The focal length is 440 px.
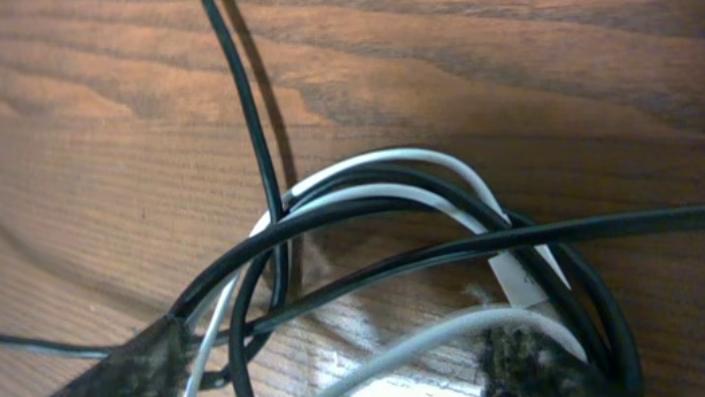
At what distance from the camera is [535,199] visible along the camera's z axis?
115 millimetres

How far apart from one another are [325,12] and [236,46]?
36 millimetres

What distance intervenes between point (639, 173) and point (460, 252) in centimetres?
4.6

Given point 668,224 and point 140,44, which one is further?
point 140,44

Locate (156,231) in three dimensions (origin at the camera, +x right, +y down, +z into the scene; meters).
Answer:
(-0.078, 0.013, 0.166)

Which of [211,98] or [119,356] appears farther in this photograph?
[211,98]

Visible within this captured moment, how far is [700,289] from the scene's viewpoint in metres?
0.102

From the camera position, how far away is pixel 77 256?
0.605 ft

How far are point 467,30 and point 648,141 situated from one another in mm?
53

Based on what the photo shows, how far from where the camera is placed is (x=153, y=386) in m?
0.068

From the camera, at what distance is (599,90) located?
11.1 centimetres

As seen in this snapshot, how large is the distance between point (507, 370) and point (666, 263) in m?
0.049

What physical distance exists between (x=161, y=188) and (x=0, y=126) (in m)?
0.122

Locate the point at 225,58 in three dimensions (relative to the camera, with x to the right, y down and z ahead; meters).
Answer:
(-0.046, -0.051, 0.156)

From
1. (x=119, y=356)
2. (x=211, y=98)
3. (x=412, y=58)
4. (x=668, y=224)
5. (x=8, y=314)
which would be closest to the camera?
(x=119, y=356)

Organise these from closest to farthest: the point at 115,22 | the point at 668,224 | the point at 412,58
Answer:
the point at 668,224 < the point at 412,58 < the point at 115,22

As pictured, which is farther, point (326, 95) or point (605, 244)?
point (326, 95)

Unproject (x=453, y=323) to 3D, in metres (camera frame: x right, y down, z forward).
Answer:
(0.027, 0.033, 0.117)

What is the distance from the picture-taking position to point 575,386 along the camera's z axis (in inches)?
2.79

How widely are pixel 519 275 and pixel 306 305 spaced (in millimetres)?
61

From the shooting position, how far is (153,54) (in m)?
0.171

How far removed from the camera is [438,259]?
11.3 centimetres

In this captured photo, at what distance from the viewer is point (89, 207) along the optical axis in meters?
0.182
